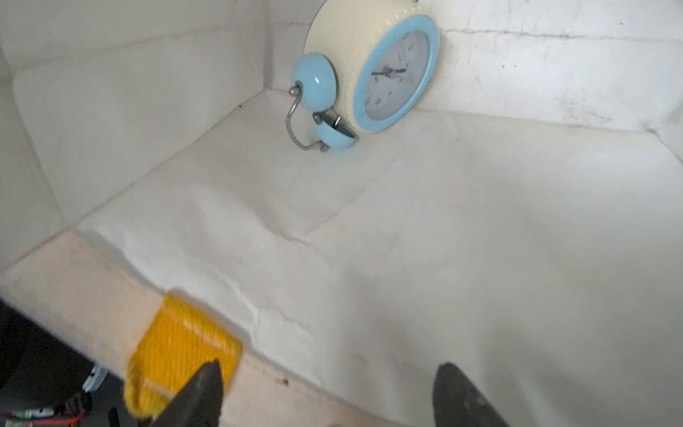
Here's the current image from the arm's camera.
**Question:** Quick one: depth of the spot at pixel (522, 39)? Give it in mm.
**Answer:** 222

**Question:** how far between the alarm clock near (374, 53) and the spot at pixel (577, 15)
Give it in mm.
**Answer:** 133

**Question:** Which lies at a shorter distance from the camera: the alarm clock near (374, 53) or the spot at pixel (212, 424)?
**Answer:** spot at pixel (212, 424)

